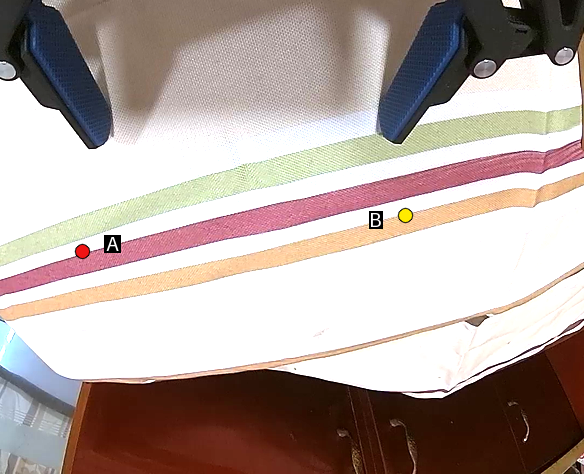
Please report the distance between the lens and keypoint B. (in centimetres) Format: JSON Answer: {"value_cm": 14.1}
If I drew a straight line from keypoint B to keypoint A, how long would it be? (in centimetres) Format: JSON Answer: {"value_cm": 14.7}
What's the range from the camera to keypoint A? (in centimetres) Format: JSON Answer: {"value_cm": 13.0}
